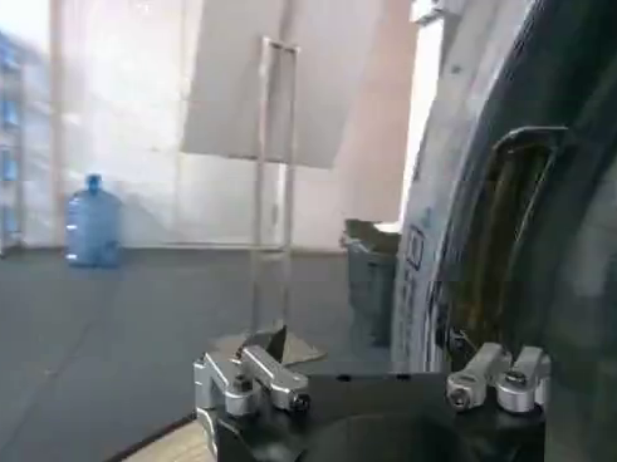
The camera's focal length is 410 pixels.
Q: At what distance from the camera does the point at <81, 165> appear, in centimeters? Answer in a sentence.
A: Seen from the camera, the point at <81, 165> lies at a depth of 278.6 cm.
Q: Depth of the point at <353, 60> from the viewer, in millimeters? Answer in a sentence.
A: Seen from the camera, the point at <353, 60> lies at a depth of 1514 mm.
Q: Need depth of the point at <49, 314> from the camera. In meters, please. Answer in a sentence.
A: Seen from the camera, the point at <49, 314> lies at a depth of 1.629 m.
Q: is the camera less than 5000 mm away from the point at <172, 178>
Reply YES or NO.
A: YES.
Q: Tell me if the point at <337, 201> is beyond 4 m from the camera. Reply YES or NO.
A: NO.
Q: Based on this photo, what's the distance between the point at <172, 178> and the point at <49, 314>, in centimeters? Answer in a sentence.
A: The point at <49, 314> lies at a distance from the point at <172, 178> of about 140.7 cm.
